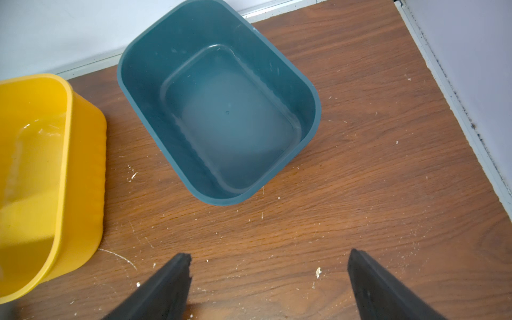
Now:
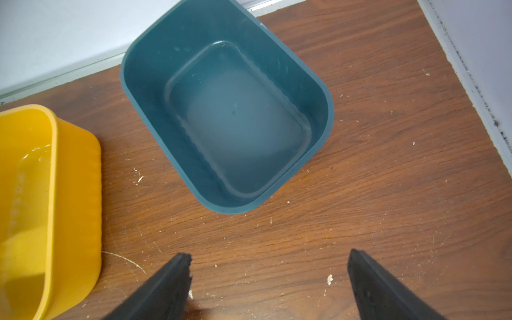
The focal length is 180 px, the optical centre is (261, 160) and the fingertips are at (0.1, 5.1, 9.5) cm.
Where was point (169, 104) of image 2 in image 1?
[165, 103]
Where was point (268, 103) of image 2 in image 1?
[261, 103]
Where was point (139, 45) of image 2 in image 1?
[137, 45]
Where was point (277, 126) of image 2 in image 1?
[269, 125]
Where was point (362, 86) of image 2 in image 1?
[349, 89]
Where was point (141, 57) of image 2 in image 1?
[139, 57]
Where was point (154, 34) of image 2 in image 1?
[152, 36]
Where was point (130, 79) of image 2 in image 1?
[127, 78]
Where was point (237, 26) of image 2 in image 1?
[232, 31]
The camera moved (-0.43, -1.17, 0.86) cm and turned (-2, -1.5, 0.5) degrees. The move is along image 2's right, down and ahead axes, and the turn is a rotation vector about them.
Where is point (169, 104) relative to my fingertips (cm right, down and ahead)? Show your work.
In image 1: (165, 103)
Lens distortion: small
Corrected for the turn = (165, 103) rotated by (2, 1.5, -0.5) degrees = (169, 98)
Parallax in y = 98 - 104 = -6 px, too small to triangulate
Depth ≈ 26.7 cm
Right of the camera ≈ -13.7 cm
Down from the camera ≈ -7.8 cm
From the fingertips = (right, down, depth) - fingertips = (-13.7, -7.8, 26.7) - (0.1, 5.1, 9.5) = (-13.8, -12.9, 17.2) cm
Between the fingers? no
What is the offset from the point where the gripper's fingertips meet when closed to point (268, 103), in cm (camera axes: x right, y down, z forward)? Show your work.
In image 1: (261, 103)
Lens distortion: small
Corrected for the turn = (261, 103) rotated by (2, 1.5, -0.5) degrees = (265, 96)
Parallax in y = 96 - 103 = -7 px, too small to triangulate
Depth ≈ 25.3 cm
Right of the camera ≈ 1.0 cm
Down from the camera ≈ -7.5 cm
From the fingertips = (right, down, depth) - fingertips = (1.0, -7.5, 25.3) - (0.1, 5.1, 9.5) = (0.9, -12.6, 15.8) cm
Between the fingers? no
